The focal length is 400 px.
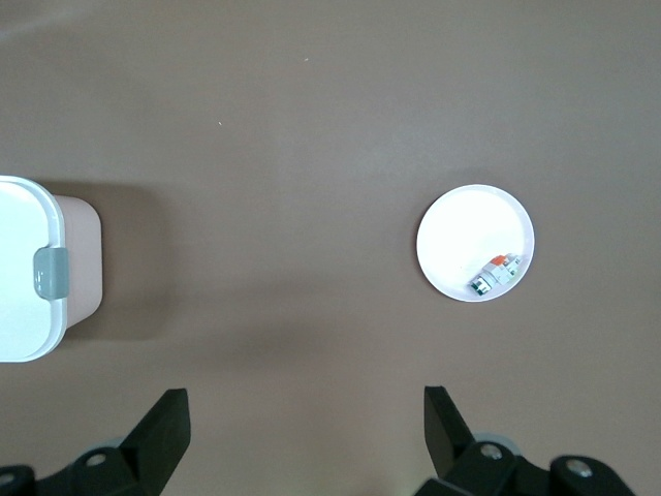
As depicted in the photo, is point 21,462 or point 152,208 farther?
point 21,462

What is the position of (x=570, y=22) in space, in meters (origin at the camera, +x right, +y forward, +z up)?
(0.366, 0.610, 0.350)

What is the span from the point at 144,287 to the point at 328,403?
0.362 metres

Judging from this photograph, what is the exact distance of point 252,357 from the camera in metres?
0.665

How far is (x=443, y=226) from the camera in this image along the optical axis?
638 mm

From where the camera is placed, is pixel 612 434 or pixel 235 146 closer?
pixel 235 146

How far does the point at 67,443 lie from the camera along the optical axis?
2.238ft

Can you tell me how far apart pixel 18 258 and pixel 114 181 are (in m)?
0.193

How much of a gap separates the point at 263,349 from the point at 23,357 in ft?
1.062

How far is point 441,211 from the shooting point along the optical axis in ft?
2.082

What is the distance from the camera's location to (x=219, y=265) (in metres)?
0.650

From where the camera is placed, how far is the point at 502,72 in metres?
0.618

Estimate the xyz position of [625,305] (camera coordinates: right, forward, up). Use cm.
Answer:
(48.3, 65.3, -9.2)

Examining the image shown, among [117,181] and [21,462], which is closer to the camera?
[117,181]

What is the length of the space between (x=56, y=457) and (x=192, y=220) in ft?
1.572

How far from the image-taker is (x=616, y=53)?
61.4 cm

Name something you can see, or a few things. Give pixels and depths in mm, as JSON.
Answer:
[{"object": "white plate", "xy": [459, 239], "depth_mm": 640}]

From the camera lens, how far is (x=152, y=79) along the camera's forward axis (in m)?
0.621
